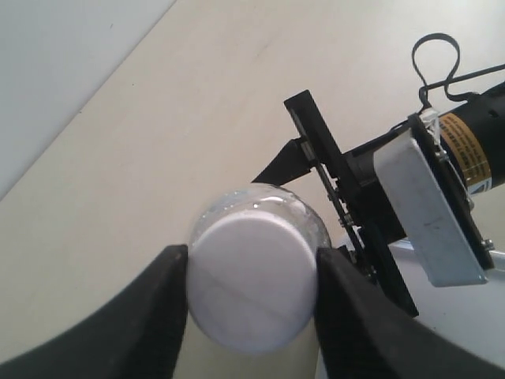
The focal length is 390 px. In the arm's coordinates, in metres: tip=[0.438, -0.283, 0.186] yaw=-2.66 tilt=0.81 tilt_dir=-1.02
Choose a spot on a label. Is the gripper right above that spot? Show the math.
Label: at (461, 141)
Going straight down, the gripper lands at: (269, 329)
Gap right in the image: about 0.115 m
Gap up in the image: about 0.092 m
Image right, in the arm's axes = (cos(yaw), sin(yaw)) = (cos(-2.66), sin(-2.66)) = (-0.886, -0.463)
Image up, in the arm's axes = (-sin(yaw), cos(yaw)) = (0.463, -0.886)
Move = gap right * image right + gap up * image up = 0.115 * (-0.886, -0.463) + 0.092 * (0.463, -0.886) = (-0.059, -0.135) m
New position = tip + move = (0.438, -0.283) + (-0.059, -0.135) = (0.379, -0.418) m
Distance to move = sqrt((-0.059)^2 + (-0.135)^2) = 0.147 m
Lined up (within 0.02 m)? 0.147 >= 0.02, so no
